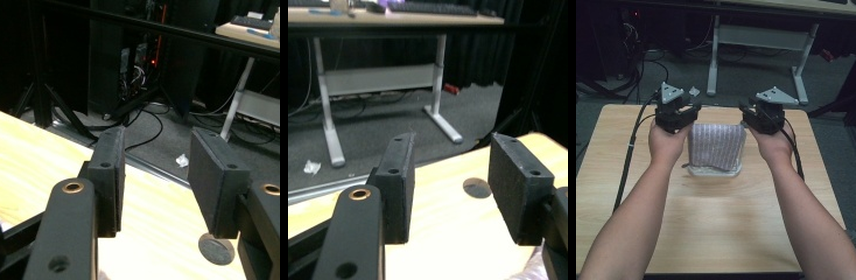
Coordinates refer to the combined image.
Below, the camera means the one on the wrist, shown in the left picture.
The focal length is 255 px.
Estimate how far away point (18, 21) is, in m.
1.283
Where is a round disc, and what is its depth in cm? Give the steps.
Position in the image: (216, 247)
Edge pixels: (198, 244), (233, 257)
Size in the image = sqrt((233 - 198)^2 + (257 - 244)^2) = 37 px
Actual size ≈ 4.8 cm
Distance = focal length * actual size / size in the image = 255 * 4.8 / 37 = 33.1 cm
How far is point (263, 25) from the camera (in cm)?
114.0
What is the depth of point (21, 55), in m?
1.375
